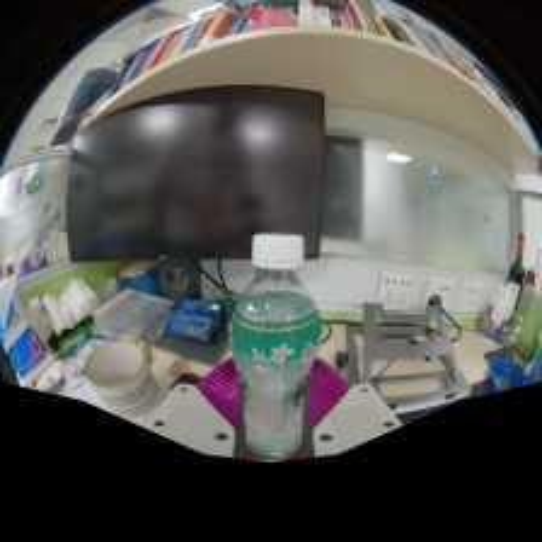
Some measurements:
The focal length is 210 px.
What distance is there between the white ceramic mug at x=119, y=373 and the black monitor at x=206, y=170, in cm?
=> It's about 33.5 centimeters.
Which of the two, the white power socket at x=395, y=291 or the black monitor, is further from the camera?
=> The white power socket is deeper.
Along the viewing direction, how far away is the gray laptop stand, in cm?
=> 32.8 centimeters or so.
